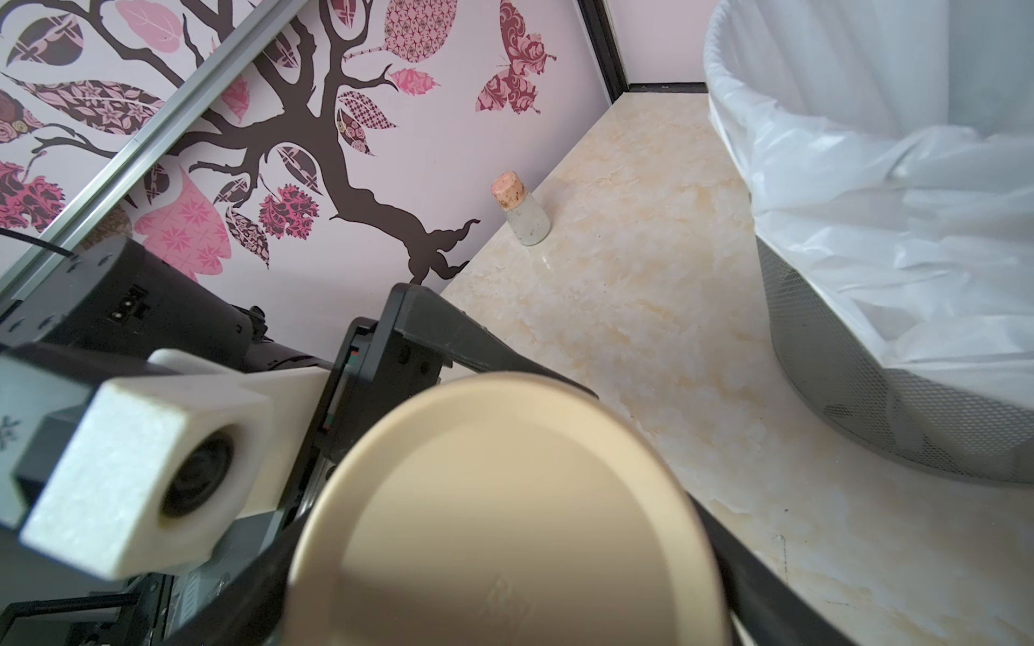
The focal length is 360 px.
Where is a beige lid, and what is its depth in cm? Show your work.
Pixel: (504, 521)
Edge pixels: (313, 509), (692, 509)
Size in pixels = 692 - 313 = 379 px
Actual size: about 7.4 cm
Distance from the camera = focal length * actual size / size in pixels = 360 * 7.4 / 379 = 7.0 cm
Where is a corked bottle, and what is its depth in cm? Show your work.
Pixel: (529, 220)
Edge pixels: (501, 176), (540, 241)
Size in pixels = sqrt((540 - 501)^2 + (241 - 176)^2) = 76 px
Actual size: about 12.0 cm
Distance from the camera = focal length * actual size / size in pixels = 360 * 12.0 / 76 = 56.8 cm
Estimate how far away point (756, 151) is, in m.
0.140
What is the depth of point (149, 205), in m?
0.498
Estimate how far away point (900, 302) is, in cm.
12.7
